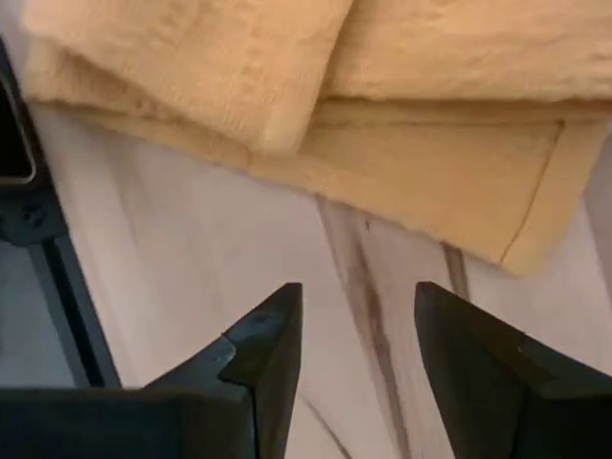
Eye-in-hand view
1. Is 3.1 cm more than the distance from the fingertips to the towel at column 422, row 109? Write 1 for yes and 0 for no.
0
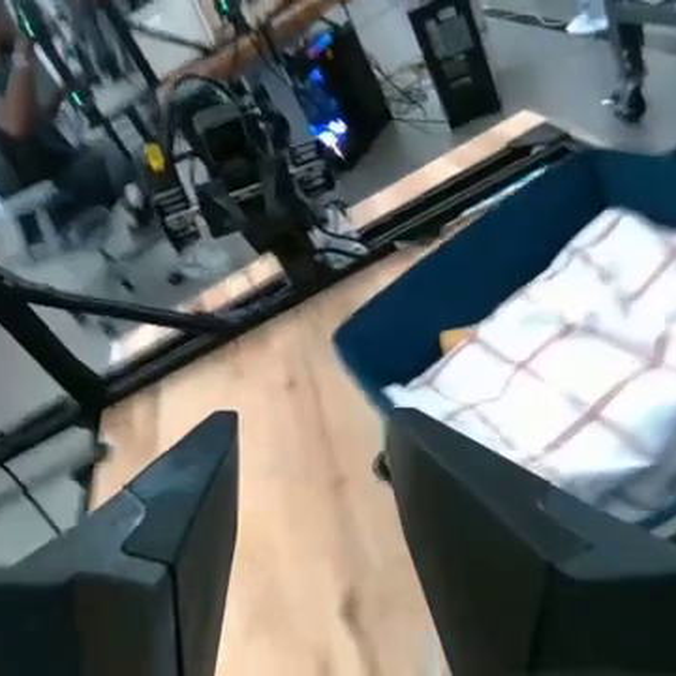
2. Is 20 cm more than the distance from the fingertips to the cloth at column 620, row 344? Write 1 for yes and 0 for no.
0
